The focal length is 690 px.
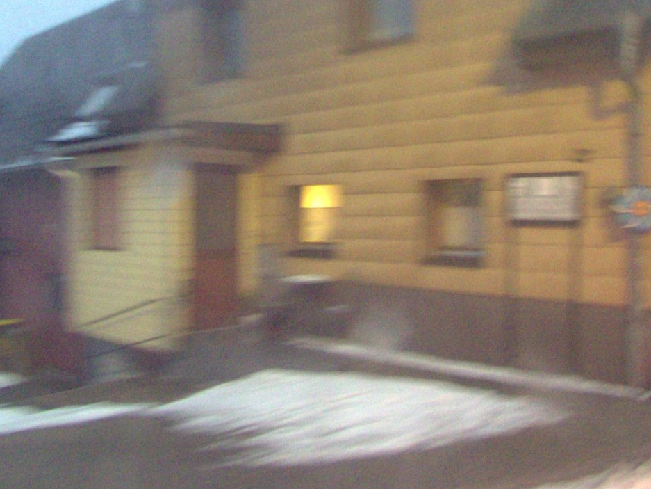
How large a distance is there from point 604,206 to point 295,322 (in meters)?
3.87

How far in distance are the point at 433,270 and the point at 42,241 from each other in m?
8.51

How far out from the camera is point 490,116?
24.8ft

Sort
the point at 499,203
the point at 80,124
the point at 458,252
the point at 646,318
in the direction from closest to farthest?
the point at 646,318 → the point at 499,203 → the point at 458,252 → the point at 80,124

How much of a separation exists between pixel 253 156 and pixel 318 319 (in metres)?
2.37

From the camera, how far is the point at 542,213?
23.7 feet

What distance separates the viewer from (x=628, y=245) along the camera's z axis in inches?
271

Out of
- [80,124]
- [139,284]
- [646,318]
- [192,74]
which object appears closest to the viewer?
[646,318]

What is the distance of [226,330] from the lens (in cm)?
909

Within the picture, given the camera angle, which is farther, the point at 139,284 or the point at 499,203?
the point at 139,284

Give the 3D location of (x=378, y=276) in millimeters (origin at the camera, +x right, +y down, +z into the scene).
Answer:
(598, 358, 8424)

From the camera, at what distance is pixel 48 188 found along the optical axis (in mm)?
12976

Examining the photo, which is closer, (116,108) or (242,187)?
(242,187)

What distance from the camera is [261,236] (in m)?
9.54

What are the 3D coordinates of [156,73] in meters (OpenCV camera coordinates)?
(-2.72, -2.67, 10.85)

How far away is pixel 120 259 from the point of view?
9.11m

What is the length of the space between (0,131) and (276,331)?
10.1 metres

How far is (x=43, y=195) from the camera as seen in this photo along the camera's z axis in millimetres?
13071

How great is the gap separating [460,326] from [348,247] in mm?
1621

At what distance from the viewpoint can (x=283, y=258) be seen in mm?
9234

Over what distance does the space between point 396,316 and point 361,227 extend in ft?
3.57

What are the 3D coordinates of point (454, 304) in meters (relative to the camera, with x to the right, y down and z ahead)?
(1.35, 0.62, 7.89)

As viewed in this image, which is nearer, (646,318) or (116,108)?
(646,318)
